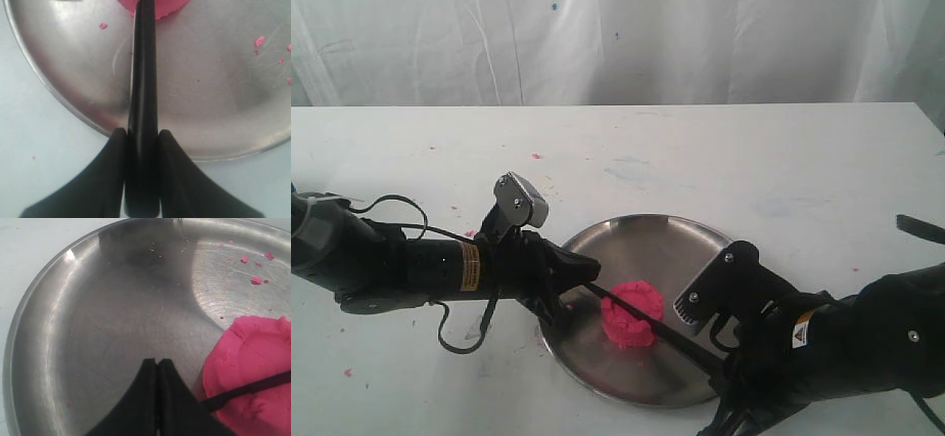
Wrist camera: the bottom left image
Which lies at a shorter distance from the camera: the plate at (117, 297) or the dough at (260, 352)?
dough

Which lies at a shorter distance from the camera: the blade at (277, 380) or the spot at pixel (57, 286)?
blade at (277, 380)

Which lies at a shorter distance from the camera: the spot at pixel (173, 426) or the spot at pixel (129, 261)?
spot at pixel (173, 426)

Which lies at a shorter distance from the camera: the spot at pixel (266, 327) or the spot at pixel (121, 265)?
spot at pixel (266, 327)

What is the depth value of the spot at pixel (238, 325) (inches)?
5.7

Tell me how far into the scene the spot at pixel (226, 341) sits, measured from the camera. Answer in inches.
5.6

